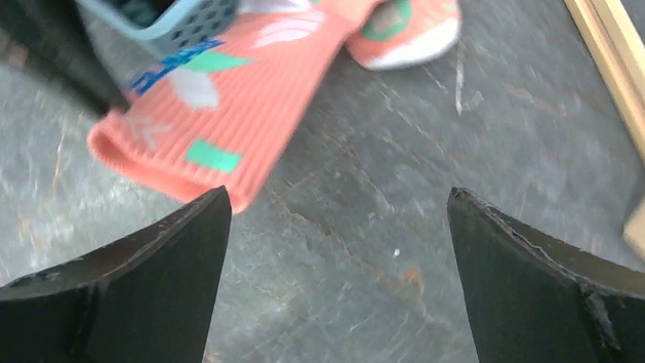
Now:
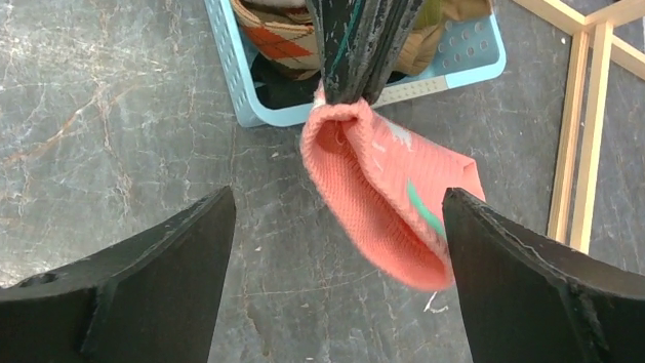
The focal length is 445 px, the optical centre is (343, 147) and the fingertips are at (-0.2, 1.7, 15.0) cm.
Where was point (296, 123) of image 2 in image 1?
[171, 26]
